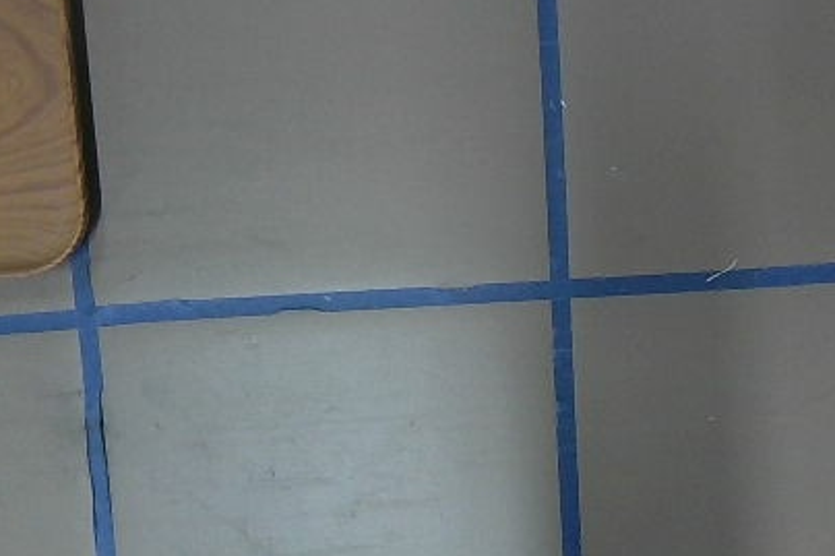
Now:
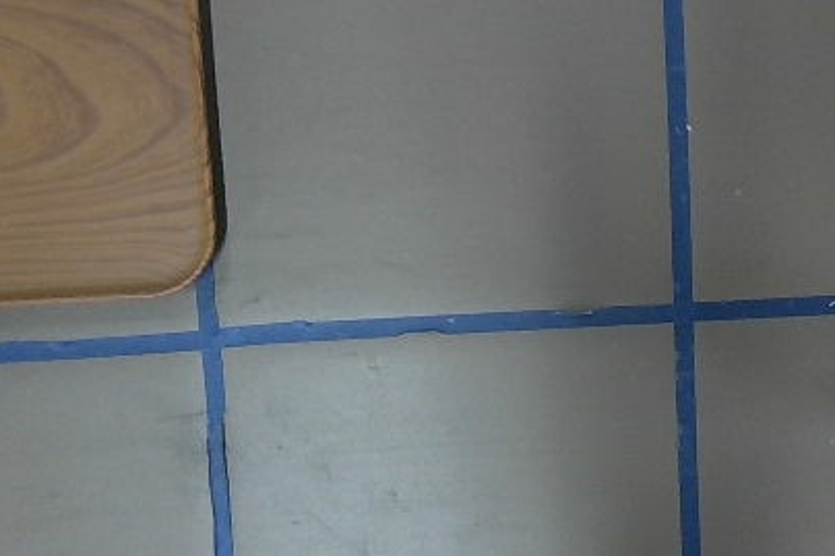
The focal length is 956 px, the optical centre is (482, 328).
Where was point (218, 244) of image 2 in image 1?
[90, 223]
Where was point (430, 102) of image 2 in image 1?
[303, 78]
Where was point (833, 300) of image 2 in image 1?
[711, 276]
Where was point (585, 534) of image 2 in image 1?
[465, 512]
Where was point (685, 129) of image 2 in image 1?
[559, 104]
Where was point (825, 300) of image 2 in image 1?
[702, 276]
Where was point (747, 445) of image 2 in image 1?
[625, 422]
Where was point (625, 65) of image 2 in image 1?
[498, 40]
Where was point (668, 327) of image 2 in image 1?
[545, 304]
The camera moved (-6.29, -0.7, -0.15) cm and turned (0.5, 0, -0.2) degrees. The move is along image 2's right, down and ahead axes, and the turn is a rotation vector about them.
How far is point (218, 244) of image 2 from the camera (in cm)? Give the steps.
In image 1: (90, 223)
Lens distortion: small
With the camera's turn undone = (90, 223) rotated by (-0.5, 0, 0.2) degrees = (91, 230)
Parallax in x = 91 - 218 = -127 px
Pixels from centre = 91 - 482 = -391 px
Depth = (focal length * move right - pixels from centre * move ahead) / parallax = (956 * (-6.29) - (-391) * (-0.15)) / (-127) = (-6013.24 - 58.65) / (-127) = -6071.89 / (-127) = 47.8 cm
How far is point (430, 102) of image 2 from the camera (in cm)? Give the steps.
In image 1: (303, 78)
Lens distortion: small
With the camera's turn undone = (303, 78) rotated by (-0.5, 0, 0.2) degrees = (304, 86)
Parallax in x = 304 - 430 = -126 px
Pixels from centre = 304 - 482 = -178 px
Depth = (focal length * move right - pixels from centre * move ahead) / parallax = (956 * (-6.29) - (-178) * (-0.15)) / (-126) = (-6013.24 - 26.7) / (-126) = -6039.94 / (-126) = 47.9 cm
